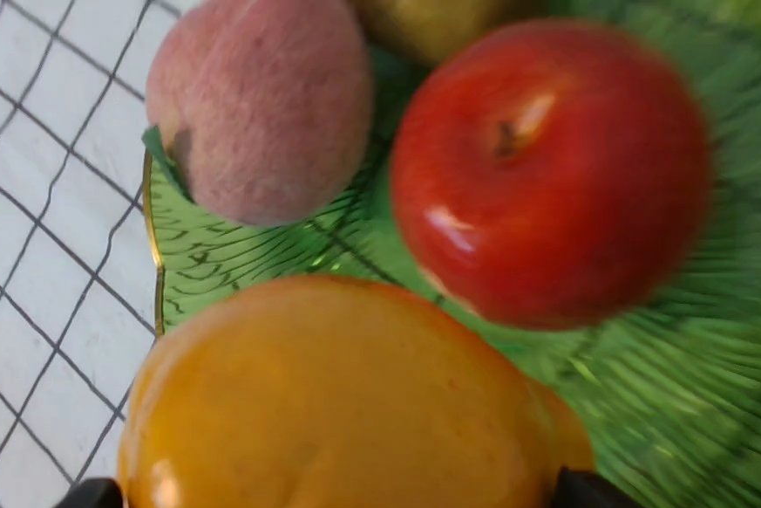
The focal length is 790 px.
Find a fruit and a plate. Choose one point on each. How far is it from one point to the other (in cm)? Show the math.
Fruit: pixel (552, 160), depth: about 18.5 cm
Plate: pixel (703, 382), depth: about 21.6 cm
Gap across the image: about 7.4 cm
Depth gap = 21.6 - 18.5 = 3.1 cm
Distance = sqrt(gap across the image^2 + depth gap^2) = sqrt(7.4^2 + 3.1^2) = 8.0 cm
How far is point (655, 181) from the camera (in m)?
0.181
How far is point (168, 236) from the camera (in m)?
0.303
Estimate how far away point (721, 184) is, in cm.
21.8
